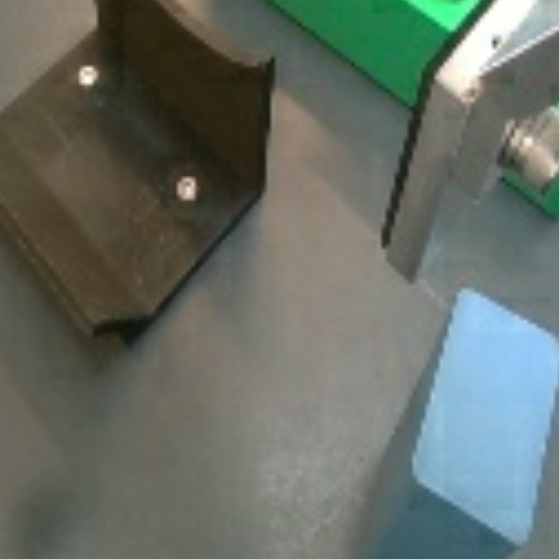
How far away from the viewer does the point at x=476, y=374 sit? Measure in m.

Around 0.207 m.

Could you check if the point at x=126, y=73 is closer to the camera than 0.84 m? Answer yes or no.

yes

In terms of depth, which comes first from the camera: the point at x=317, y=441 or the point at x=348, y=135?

The point at x=317, y=441 is closer to the camera.

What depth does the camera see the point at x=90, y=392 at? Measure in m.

Maybe 0.300 m.

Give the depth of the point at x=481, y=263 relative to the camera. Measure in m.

Roughly 0.340 m from the viewpoint.

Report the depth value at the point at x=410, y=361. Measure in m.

Maybe 0.319 m.

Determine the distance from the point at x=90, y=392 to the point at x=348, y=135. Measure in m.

My estimate is 0.163 m.

